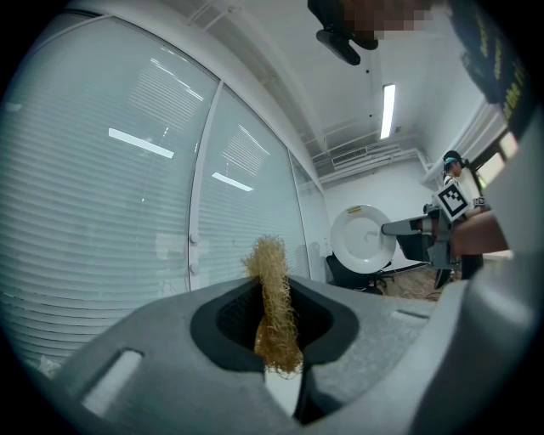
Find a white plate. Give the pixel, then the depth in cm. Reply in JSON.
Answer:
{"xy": [361, 240], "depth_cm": 26.1}

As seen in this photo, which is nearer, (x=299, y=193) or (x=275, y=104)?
(x=299, y=193)

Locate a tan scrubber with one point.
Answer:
[270, 254]

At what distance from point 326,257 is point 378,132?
2.948 m

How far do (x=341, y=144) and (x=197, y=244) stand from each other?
3.590m

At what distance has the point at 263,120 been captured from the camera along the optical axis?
1134 mm

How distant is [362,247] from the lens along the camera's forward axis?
256mm

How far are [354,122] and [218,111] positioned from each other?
2911 mm

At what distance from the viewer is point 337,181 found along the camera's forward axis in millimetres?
3380

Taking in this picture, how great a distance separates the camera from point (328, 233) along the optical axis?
8.355ft

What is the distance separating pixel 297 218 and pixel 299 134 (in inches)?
91.56

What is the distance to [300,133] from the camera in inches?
101.50

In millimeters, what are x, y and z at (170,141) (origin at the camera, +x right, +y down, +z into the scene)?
(-386, -281, 377)

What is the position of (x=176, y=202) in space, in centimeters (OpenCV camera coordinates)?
(-32.0, -4.1, 37.5)

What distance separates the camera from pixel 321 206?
8.497 ft

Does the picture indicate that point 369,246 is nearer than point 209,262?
Yes

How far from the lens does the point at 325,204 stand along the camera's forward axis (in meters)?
3.174

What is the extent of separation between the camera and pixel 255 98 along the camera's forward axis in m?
1.117

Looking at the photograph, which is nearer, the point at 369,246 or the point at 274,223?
the point at 369,246
